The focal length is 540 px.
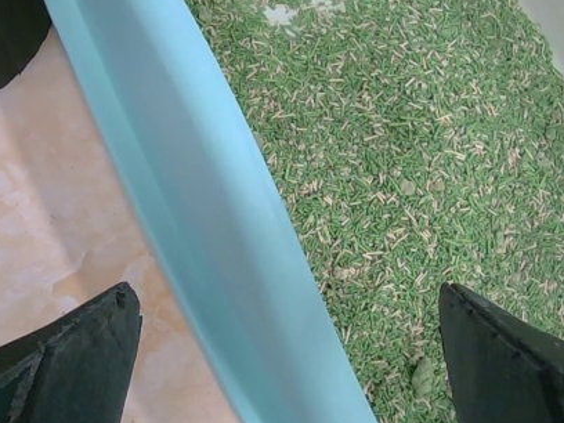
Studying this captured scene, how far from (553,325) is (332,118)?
0.20 meters

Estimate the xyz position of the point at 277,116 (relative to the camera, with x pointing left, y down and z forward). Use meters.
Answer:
(0.003, -0.058, 0.335)

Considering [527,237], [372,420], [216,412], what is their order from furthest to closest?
[527,237] > [216,412] > [372,420]

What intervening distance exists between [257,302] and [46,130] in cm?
21.8

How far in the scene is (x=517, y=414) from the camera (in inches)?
3.76

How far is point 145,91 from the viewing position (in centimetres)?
20.8

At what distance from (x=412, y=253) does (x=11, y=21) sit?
26.5 centimetres

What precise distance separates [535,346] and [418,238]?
0.23 meters

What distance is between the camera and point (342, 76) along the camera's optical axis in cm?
34.9

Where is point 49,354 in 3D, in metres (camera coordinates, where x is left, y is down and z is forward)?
(0.042, 0.026, 0.096)

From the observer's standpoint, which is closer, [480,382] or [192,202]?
[480,382]

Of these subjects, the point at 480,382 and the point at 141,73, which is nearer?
the point at 480,382

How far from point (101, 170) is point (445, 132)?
21.7 centimetres

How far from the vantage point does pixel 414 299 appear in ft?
1.05

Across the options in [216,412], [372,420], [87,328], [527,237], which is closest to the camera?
[87,328]

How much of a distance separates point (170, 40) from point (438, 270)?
220 millimetres

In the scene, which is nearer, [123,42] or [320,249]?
[123,42]

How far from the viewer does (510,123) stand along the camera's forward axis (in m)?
0.36

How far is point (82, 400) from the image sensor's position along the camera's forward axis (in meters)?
0.11

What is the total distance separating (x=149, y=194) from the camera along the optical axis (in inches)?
9.37

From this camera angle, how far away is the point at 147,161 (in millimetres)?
236

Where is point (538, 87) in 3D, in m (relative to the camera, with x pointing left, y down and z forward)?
(-0.177, -0.085, 0.373)

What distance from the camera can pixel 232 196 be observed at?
0.18m
